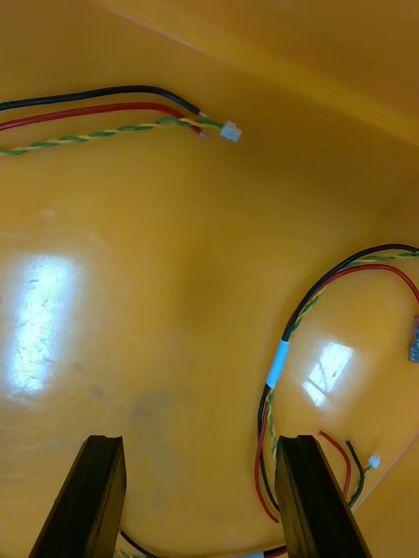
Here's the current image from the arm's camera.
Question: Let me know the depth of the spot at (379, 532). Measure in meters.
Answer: About 0.179 m

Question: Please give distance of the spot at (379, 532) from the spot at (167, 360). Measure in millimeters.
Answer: About 150 mm

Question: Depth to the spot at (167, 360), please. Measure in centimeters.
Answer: About 14.5 cm

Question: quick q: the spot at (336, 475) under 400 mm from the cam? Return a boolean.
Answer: True

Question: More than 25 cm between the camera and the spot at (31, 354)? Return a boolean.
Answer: False

